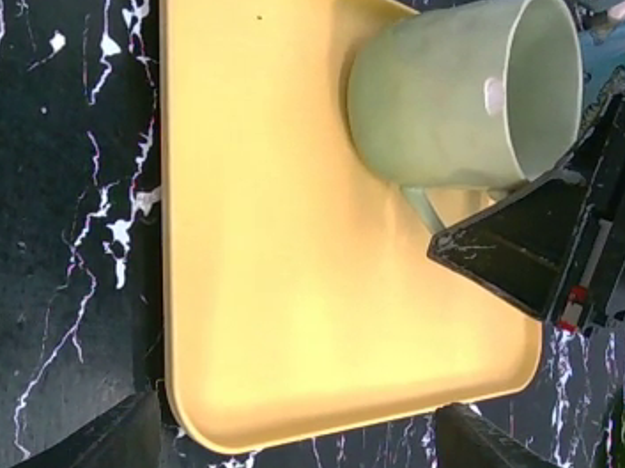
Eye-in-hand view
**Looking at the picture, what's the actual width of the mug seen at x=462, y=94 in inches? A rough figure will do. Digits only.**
5

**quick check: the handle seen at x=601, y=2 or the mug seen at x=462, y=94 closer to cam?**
mug

